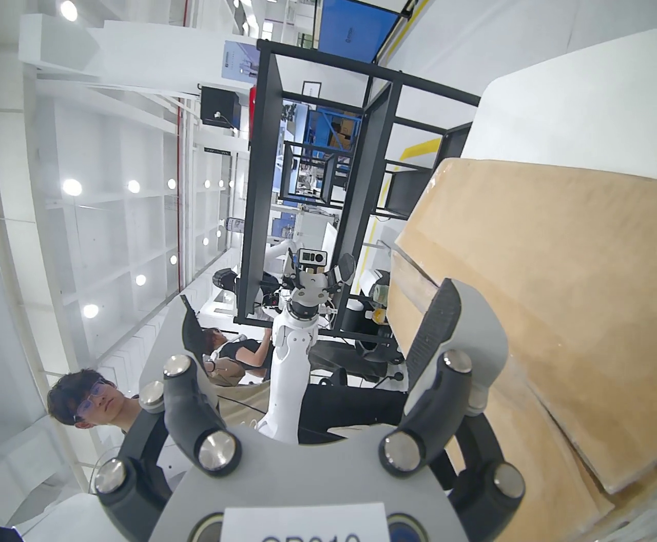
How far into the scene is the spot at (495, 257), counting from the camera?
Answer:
~19.5 cm
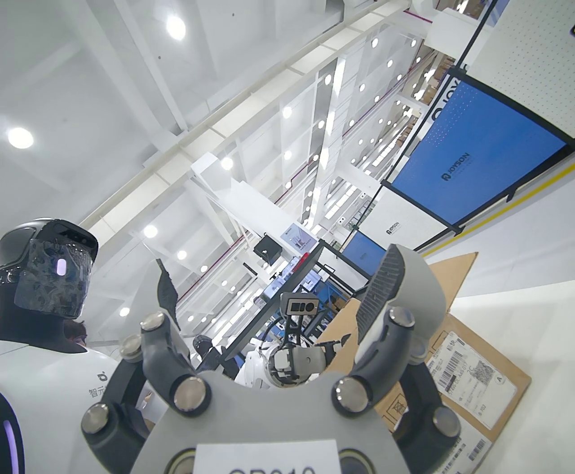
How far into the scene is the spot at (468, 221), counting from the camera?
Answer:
~255.5 cm
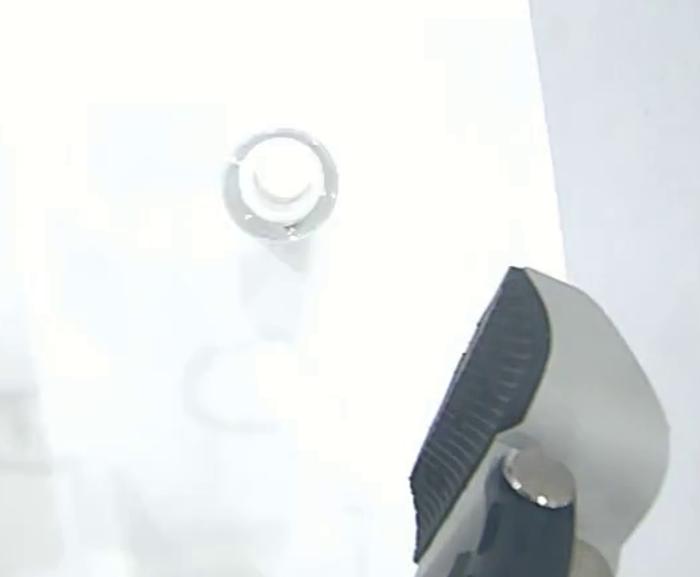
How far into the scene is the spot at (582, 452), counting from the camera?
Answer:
~8.4 cm
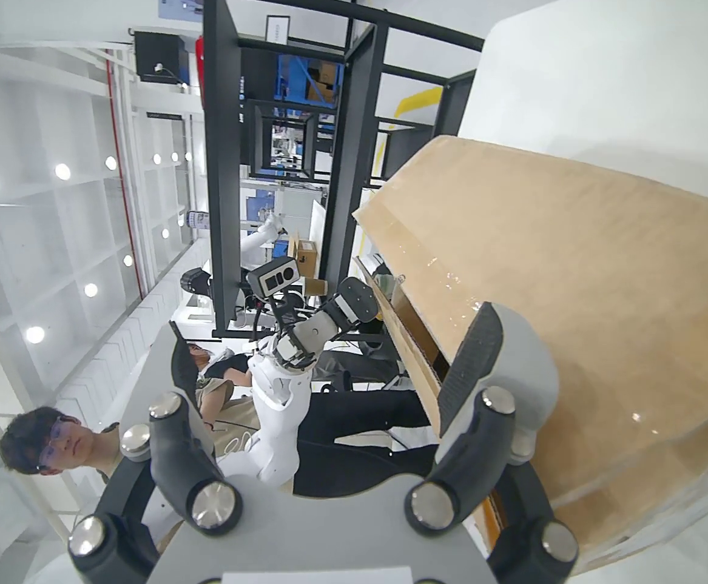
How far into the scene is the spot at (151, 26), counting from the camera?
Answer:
~265.5 cm
